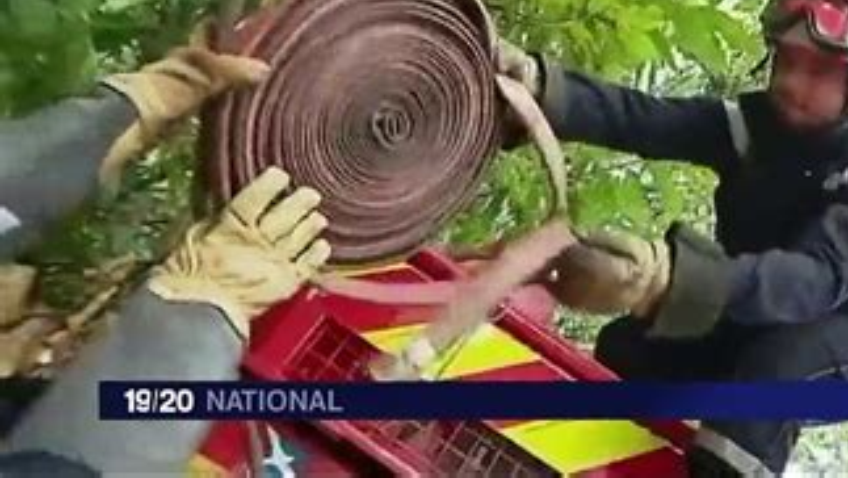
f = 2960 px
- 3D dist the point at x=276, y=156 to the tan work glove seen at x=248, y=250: 0.4 feet
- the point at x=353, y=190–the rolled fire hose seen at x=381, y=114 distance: 0.3 feet
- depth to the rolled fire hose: 12.0 feet
